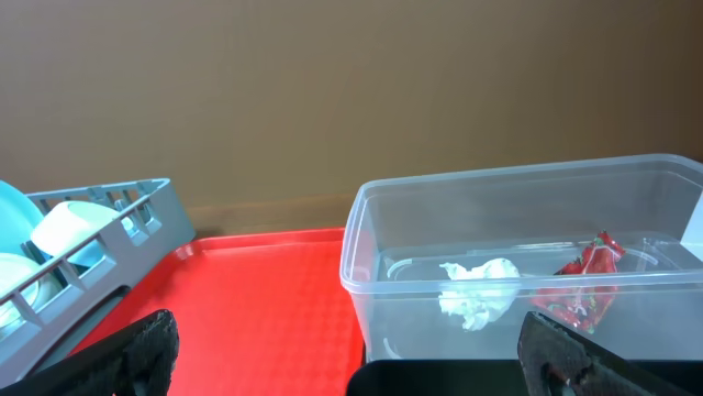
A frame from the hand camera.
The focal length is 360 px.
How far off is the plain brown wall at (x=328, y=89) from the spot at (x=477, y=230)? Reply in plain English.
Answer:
Somewhere around 12.8 inches.
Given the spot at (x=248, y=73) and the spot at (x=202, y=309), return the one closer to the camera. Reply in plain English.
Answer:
The spot at (x=202, y=309) is closer.
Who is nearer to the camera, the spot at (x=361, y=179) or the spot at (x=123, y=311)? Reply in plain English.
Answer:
The closer one is the spot at (x=123, y=311).
